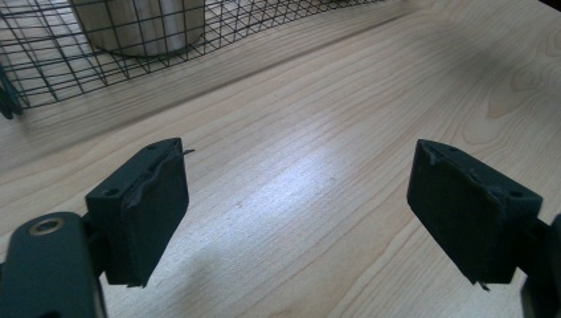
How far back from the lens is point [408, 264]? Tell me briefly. It's about 146 mm away.
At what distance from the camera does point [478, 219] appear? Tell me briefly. Close to 73 mm.
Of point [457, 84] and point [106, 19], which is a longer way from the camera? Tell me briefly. Point [457, 84] sits farther back.
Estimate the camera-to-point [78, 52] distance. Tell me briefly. It's 196 mm away.
